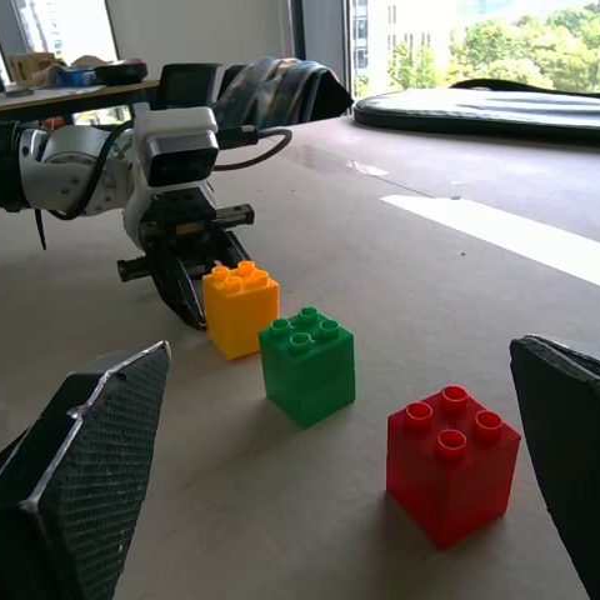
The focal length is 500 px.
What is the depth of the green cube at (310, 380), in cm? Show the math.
Physical span ≈ 5.0 cm
Opposite edges: (303, 309), (315, 421)
Span in pixels = √((315 - 303)² + (421 - 309)²) = 113 px
Distance = focal length × physical span / span in pixels = 500 × 5.0 / 113 = 22.1 cm
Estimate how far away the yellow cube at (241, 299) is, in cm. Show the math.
Physical span ≈ 4.6 cm
Opposite edges: (237, 268), (249, 352)
Span in pixels = √((249 - 237)² + (352 - 268)²) = 85 px
Distance = focal length × physical span / span in pixels = 500 × 4.6 / 85 = 27.1 cm
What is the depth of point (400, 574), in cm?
15.8
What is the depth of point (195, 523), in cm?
18.1
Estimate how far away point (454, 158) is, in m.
0.582
